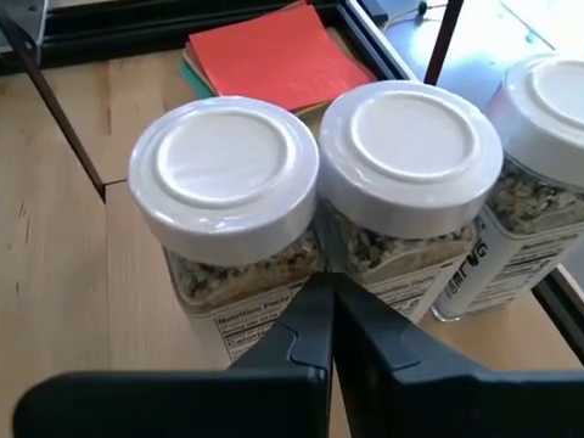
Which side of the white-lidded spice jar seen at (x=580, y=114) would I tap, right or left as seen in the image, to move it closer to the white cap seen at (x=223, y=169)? Right
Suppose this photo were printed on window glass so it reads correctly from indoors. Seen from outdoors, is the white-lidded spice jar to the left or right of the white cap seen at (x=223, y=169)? Left
